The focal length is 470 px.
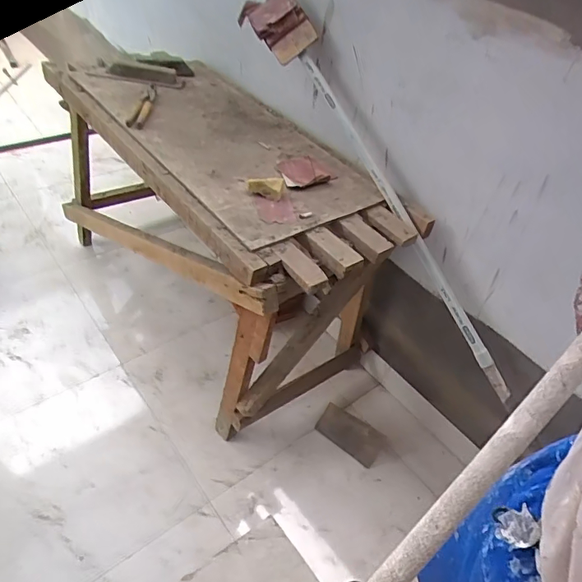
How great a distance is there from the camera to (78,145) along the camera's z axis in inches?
68.20

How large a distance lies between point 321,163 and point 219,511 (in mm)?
904

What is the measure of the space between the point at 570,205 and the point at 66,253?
1.66 metres

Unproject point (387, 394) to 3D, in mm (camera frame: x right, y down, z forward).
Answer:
(301, 324, 1471)

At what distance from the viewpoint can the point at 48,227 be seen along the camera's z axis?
1987 mm

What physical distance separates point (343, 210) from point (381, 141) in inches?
8.74

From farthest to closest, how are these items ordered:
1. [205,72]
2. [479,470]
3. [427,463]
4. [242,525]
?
1. [205,72]
2. [427,463]
3. [242,525]
4. [479,470]

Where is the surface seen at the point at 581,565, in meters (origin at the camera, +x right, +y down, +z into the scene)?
(0.179, 0.169, 0.290)

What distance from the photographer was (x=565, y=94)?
79.2cm

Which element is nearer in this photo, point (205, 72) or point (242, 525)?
point (242, 525)

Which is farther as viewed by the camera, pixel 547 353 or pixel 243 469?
pixel 243 469

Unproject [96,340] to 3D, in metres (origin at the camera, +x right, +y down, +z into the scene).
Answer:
(-0.624, 0.160, 1.514)

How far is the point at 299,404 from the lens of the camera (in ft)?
4.66

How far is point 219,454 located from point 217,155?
78.2 centimetres

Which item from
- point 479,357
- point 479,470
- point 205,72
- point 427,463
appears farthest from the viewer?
point 205,72

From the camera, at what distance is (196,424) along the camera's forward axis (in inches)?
51.25

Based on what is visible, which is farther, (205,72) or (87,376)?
(205,72)

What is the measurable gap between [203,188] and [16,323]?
928 millimetres

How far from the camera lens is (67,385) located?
4.540 feet

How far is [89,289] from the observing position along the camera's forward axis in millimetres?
1715

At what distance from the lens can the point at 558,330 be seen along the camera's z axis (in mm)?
1005

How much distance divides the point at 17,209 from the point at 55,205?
160 millimetres

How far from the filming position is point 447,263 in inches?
42.91
